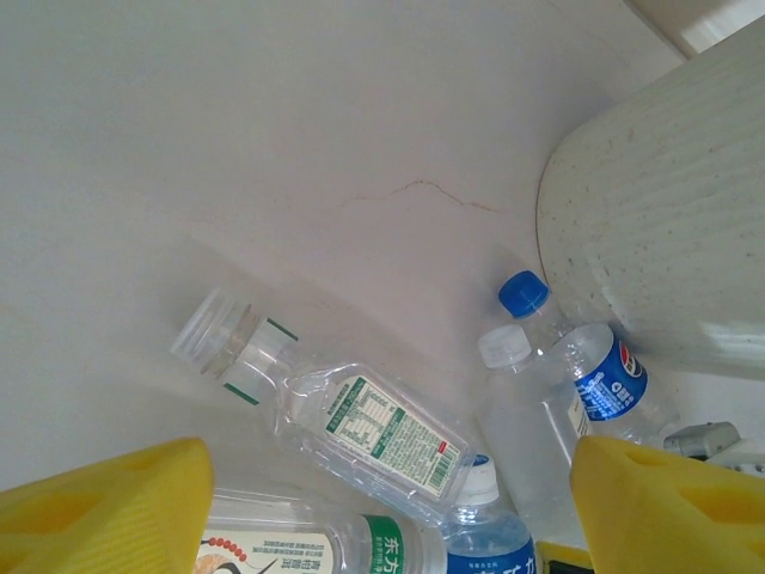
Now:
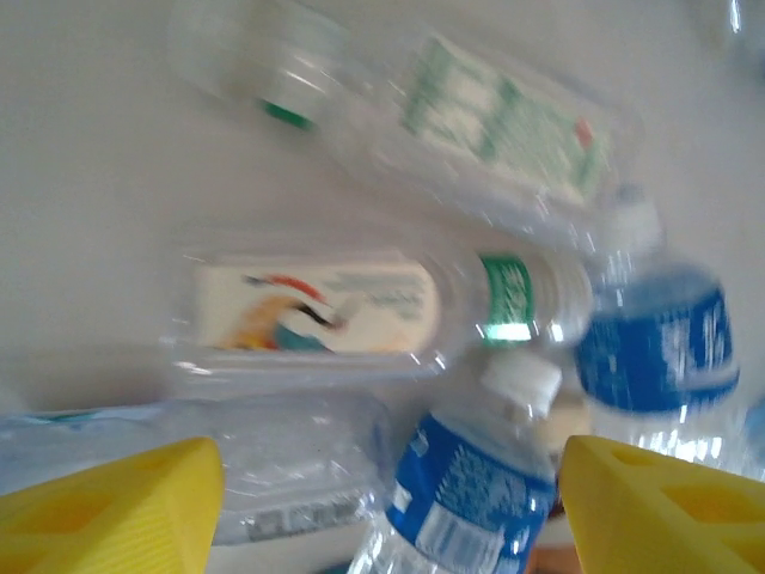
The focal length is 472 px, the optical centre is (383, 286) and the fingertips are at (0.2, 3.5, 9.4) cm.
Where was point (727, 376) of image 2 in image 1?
out of view
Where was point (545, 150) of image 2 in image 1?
[418, 458]
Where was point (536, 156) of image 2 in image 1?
[411, 460]
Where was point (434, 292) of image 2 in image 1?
[330, 555]
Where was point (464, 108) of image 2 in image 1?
[369, 422]
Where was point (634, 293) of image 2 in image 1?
[479, 538]
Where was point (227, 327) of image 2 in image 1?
out of view
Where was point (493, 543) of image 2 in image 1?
out of view
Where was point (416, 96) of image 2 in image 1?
[339, 409]
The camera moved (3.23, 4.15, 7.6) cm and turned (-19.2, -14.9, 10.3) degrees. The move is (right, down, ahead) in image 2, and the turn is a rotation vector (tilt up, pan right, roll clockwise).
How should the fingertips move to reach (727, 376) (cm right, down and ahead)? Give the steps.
Match in image 1: out of view, so can't triangulate
Depth by eye ~ 18.8 cm
Right of the camera ~ 13.9 cm
Down from the camera ~ 3.6 cm
Offset = (right, down, depth) - fingertips = (13.9, 3.6, 18.8) - (0.2, 3.5, 9.4) = (13.7, 0.1, 9.4) cm
If I closed now, would that point be between the fingertips? no
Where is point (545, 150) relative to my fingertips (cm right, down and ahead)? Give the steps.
Match in image 1: (418, 458)
Lens distortion: small
Corrected for the turn = (418, 458) rotated by (19.2, 14.9, -10.3) degrees = (558, 278)
Shift in y = 278 - 150 = 128 px
Pixels from centre = 278 - 286 = -8 px
Depth = (focal length * move down - pixels from centre * move ahead) / shift = (472 * 4.15 - (-8) * 7.6) / 128 = (1958.8 - (-60.8)) / 128 = 2019.6 / 128 = 15.8 cm
Right of the camera = (x - centre x) * depth / focal length = (545 - 383) * 15.8 / 472 = 5.4 cm
Down from the camera = (y - centre y) * depth / focal length = (150 - 286) * 15.8 / 472 = -4.6 cm
Offset = (right, down, depth) - fingertips = (5.4, -4.6, 15.8) - (0.2, 3.5, 9.4) = (5.2, -8.1, 6.4) cm
If I closed now, would that point be between the fingertips? no
